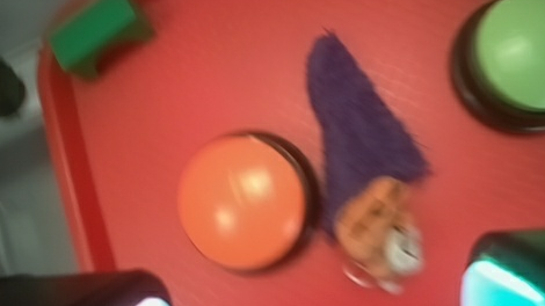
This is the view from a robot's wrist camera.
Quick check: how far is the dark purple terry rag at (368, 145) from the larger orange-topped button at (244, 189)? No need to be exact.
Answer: 8 centimetres
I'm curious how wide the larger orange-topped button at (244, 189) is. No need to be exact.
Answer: 8 centimetres
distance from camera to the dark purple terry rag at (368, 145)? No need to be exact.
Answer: 23 centimetres
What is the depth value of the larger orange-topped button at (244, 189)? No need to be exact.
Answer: 22 centimetres
